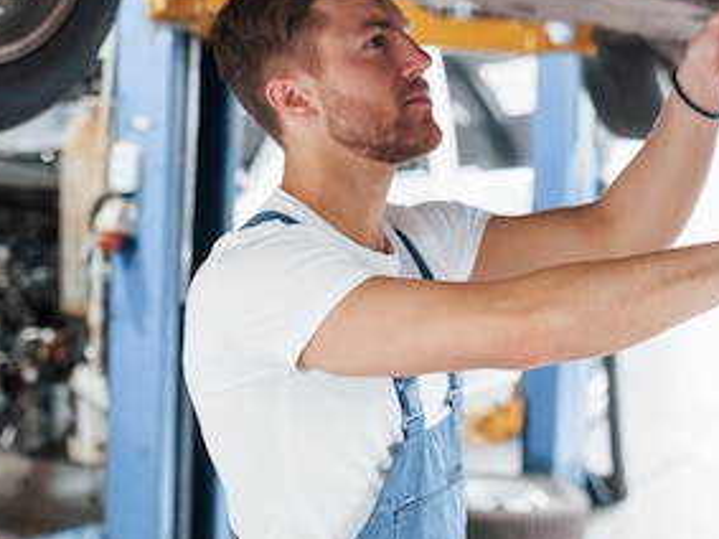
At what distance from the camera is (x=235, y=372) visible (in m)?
1.64

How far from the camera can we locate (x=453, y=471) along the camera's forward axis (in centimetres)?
180

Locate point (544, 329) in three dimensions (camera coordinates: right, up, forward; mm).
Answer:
(191, -61, 1365)

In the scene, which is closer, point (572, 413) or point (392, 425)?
point (392, 425)

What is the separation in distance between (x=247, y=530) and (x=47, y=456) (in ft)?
11.0

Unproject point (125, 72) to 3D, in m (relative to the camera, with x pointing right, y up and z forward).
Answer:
(-0.55, 0.47, 3.16)

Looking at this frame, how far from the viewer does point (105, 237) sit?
313 centimetres

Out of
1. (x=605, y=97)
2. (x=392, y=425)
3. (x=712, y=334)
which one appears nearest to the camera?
(x=392, y=425)

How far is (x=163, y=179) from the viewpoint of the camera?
311 centimetres

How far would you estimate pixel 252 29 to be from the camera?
1.78 meters

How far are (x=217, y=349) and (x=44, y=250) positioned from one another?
377 centimetres

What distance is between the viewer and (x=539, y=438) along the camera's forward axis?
16.0ft

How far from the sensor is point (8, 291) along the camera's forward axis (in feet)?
16.3

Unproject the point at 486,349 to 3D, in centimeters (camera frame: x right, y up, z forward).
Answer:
(13, -8, 137)

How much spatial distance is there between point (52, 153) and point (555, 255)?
378cm

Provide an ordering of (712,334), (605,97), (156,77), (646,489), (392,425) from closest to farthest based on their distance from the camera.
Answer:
1. (392,425)
2. (156,77)
3. (605,97)
4. (646,489)
5. (712,334)

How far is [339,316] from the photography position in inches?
57.7

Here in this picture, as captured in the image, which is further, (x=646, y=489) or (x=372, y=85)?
(x=646, y=489)

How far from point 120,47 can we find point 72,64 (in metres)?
0.68

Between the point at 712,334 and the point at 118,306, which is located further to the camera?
the point at 712,334

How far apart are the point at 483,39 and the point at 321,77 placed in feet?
6.92

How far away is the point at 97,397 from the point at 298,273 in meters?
3.29

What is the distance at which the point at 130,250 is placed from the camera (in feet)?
10.4
